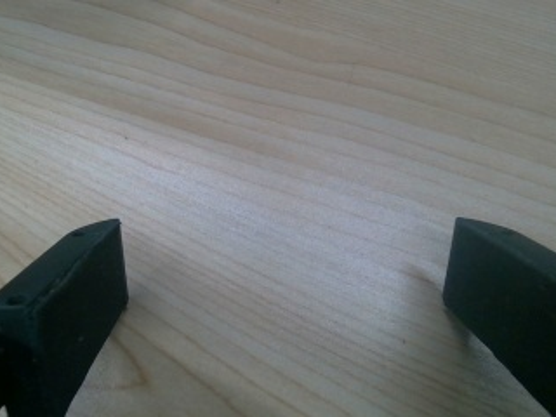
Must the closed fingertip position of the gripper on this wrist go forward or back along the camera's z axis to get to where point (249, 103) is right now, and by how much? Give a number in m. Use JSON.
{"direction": "forward", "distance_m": 0.024}

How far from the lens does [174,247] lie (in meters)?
0.11

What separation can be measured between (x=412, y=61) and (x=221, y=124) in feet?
0.26

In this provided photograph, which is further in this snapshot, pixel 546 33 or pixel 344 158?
pixel 546 33

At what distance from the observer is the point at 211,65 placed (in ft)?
0.47

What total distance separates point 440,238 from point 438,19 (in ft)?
0.33

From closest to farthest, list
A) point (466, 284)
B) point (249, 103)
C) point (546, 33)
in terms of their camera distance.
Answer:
1. point (466, 284)
2. point (249, 103)
3. point (546, 33)

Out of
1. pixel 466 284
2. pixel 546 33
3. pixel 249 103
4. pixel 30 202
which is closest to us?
pixel 466 284

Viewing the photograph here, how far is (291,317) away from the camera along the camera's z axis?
10.4 centimetres

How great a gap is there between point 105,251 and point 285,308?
0.05m

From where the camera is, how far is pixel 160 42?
5.85 inches

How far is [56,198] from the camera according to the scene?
11.7 cm

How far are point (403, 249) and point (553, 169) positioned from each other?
0.06 metres

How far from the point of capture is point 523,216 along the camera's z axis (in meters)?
0.12

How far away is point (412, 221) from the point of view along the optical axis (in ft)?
0.39

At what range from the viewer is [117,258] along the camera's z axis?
0.08m

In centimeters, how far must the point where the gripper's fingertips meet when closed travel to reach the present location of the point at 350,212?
2.4

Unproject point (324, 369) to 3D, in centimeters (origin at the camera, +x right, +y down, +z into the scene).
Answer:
(1.2, 4.2, 9.9)

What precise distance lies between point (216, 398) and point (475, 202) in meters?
0.10

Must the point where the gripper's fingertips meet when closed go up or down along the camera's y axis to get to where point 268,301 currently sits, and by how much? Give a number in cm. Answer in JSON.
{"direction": "down", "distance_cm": 1.9}

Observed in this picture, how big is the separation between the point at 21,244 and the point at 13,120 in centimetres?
5.0

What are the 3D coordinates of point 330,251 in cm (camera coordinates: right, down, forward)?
(1.5, 1.3, 11.3)

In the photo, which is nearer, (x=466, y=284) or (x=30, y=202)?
(x=466, y=284)

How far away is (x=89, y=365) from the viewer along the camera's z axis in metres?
0.07

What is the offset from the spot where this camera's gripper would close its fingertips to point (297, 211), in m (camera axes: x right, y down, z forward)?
(0.006, -0.006, 0.006)

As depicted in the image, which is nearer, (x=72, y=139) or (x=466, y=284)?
(x=466, y=284)

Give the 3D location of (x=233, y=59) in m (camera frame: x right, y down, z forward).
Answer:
(-0.017, -0.058, 0.146)
